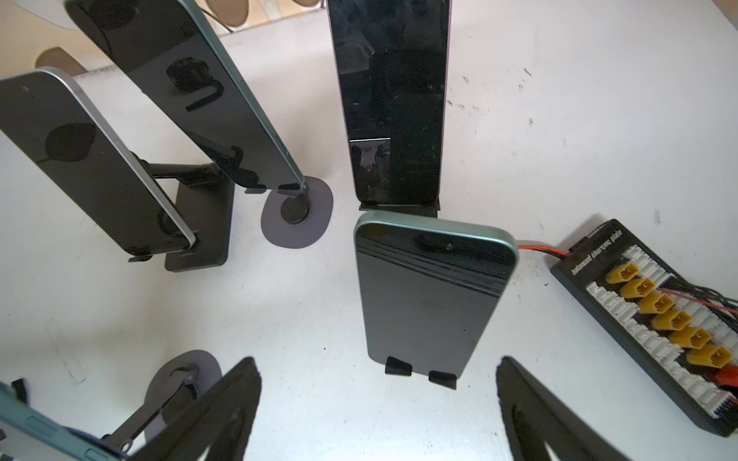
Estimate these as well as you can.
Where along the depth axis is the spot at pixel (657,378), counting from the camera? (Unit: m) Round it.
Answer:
0.20 m
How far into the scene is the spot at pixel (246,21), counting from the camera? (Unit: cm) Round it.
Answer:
43 cm
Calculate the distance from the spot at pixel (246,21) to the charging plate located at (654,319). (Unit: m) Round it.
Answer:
0.62 m
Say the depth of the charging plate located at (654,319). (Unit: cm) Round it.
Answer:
20 cm
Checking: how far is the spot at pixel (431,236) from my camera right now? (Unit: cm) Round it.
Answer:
11 cm
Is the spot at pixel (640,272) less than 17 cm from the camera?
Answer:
no
